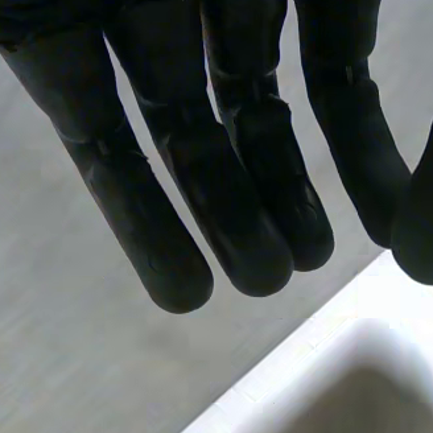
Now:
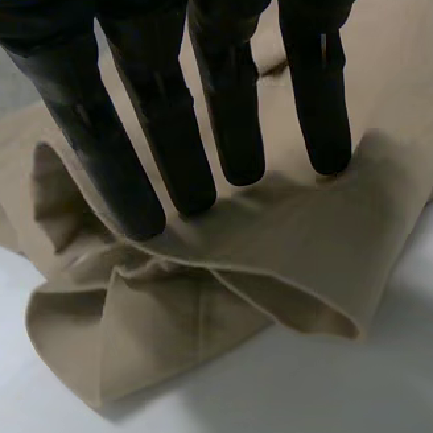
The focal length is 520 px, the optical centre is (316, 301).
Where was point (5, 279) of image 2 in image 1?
out of view
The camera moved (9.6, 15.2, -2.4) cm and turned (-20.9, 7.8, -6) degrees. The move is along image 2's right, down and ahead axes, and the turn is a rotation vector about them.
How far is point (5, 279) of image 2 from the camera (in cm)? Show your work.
Match in image 1: out of view, so can't triangulate
Depth by eye ≈ 28.5 cm
